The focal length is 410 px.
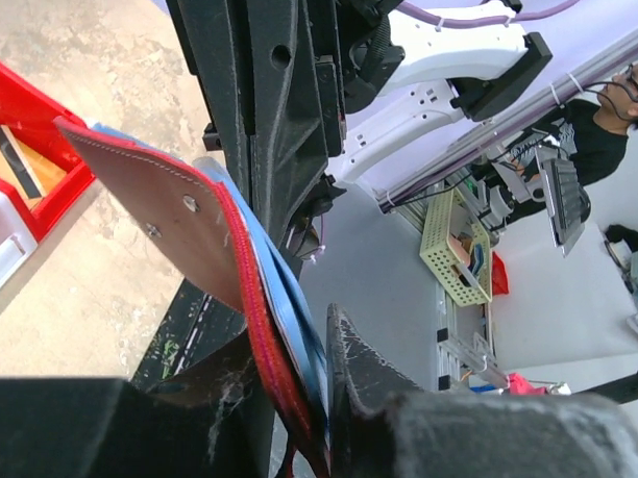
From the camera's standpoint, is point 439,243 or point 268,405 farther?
point 439,243

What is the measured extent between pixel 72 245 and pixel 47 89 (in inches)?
8.28

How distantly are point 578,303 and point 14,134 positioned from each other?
317.1 cm

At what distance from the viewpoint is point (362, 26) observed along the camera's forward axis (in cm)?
28.0

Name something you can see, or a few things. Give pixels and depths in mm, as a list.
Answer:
- red bin (32, 137): 437 mm

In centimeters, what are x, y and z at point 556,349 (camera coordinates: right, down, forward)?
(160.8, 74.9, 267.4)

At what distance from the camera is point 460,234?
1068 millimetres

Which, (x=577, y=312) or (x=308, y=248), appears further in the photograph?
(x=577, y=312)

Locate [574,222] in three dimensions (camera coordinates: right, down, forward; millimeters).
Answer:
(530, -35, 819)

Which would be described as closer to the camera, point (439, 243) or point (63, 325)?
point (63, 325)

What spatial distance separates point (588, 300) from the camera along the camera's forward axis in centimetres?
268.9

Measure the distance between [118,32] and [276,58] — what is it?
597 millimetres

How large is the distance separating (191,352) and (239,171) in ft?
1.247

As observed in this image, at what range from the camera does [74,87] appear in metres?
0.529

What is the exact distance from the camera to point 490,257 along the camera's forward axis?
1093 millimetres

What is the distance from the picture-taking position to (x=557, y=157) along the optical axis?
0.768m

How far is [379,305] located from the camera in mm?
784

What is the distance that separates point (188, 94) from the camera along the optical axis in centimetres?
67.5
